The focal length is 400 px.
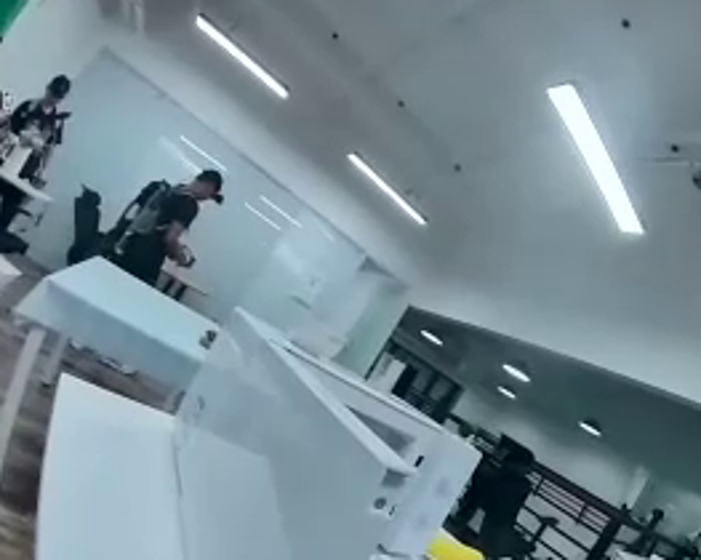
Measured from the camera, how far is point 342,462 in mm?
243

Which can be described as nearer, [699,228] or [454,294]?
[699,228]

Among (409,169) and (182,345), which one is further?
(409,169)

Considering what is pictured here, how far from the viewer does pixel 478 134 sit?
173.20 inches

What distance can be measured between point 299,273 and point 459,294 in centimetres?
218.7

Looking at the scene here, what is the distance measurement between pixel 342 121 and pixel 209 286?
2.74m

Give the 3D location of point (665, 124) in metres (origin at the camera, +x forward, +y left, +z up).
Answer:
(2.415, -2.129, 1.338)

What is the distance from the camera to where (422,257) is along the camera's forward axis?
21.340 feet

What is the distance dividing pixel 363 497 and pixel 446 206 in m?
6.17

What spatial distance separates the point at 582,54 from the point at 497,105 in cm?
120.2

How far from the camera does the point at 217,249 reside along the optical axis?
212.75 inches

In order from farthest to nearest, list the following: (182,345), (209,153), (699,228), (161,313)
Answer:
(209,153)
(699,228)
(161,313)
(182,345)

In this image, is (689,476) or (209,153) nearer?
(689,476)

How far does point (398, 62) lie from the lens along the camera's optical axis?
4353mm

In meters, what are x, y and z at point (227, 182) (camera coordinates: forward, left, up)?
(5.422, 1.521, 1.207)

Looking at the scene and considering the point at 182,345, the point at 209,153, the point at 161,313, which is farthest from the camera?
the point at 209,153

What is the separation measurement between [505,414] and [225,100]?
18.363 ft

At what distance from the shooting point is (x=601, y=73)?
2595 millimetres

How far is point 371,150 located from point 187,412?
5669mm

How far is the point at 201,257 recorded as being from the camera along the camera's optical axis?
532.1 centimetres

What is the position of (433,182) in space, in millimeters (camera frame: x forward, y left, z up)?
(5849, -1096, 1402)

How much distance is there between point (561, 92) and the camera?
2.02m

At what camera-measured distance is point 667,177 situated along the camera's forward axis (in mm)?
2684
